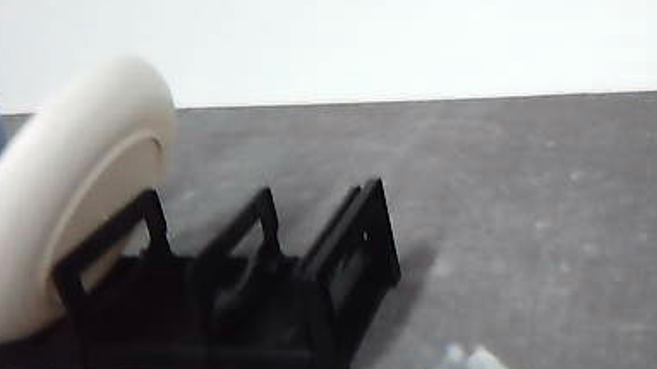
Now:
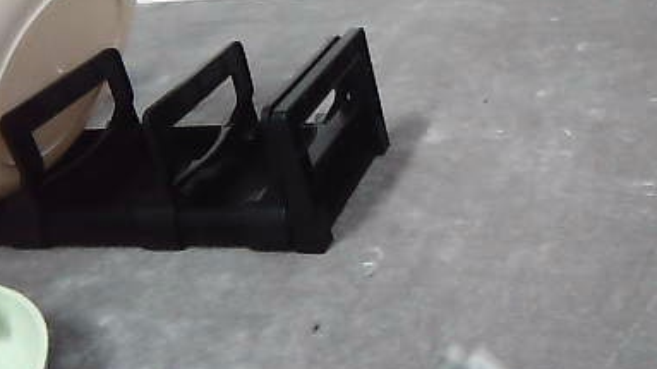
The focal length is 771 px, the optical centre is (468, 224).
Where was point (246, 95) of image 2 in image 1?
[272, 231]
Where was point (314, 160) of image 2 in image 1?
[337, 303]
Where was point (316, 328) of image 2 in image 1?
out of view
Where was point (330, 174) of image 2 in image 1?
[349, 313]
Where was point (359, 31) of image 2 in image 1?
[377, 181]
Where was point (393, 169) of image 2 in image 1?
[405, 302]
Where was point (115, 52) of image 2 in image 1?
[153, 192]
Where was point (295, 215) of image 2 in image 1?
[320, 356]
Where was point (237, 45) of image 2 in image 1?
[266, 191]
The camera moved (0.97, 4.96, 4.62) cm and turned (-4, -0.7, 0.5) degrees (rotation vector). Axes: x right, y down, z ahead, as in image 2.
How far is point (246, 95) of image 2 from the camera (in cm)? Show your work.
Same point in image 1: (272, 231)
Lens distortion: small
With the camera's turn undone = (272, 231) rotated by (4, 0.7, -0.5) degrees = (282, 179)
Disparity in y = 179 - 95 = 84 px
Pixels from centre = 179 - 224 = -45 px
Depth = (focal length * move down - pixels from centre * move ahead) / disparity = (771 * 4.96 - (-45) * 4.62) / 84 = (3824.16 - (-207.9)) / 84 = 4032.06 / 84 = 48.0 cm
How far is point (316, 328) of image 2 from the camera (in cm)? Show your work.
Same point in image 1: out of view, so can't triangulate
Depth by eye ≈ 34.6 cm
